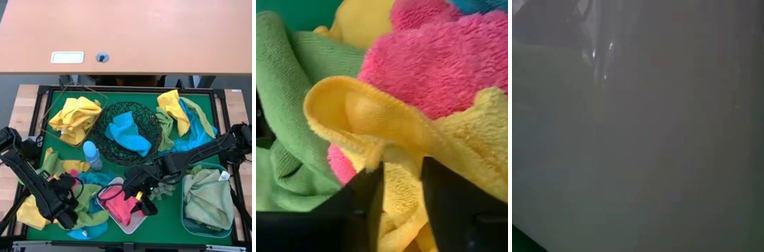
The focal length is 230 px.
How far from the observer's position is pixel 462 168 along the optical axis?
0.093m

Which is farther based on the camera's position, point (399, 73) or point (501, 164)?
point (399, 73)

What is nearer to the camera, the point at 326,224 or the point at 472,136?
the point at 326,224

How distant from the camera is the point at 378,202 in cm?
7.8

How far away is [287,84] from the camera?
0.507 feet

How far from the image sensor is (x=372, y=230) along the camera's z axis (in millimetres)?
70

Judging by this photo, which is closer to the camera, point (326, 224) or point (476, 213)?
point (326, 224)

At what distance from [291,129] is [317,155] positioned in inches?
0.98

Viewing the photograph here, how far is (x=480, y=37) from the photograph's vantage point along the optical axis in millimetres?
114

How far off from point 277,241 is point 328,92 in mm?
76

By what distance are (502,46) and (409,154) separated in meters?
0.070

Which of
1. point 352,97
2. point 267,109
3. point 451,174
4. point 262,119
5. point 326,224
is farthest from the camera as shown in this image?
point 262,119

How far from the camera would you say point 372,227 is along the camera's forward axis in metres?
0.070

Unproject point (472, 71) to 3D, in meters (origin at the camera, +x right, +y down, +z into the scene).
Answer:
(0.045, -0.027, 0.114)

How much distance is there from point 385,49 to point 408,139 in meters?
0.057

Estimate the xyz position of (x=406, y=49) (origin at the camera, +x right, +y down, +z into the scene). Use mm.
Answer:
(13, -41, 124)

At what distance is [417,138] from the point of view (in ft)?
0.315

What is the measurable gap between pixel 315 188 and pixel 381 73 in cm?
10.4

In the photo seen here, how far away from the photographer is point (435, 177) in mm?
82

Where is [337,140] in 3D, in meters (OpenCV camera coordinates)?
(-0.019, 0.006, 0.097)

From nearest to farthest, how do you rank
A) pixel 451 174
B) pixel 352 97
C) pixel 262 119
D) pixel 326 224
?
pixel 326 224 < pixel 451 174 < pixel 352 97 < pixel 262 119

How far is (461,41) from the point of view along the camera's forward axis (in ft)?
0.383

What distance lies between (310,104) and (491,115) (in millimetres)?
75
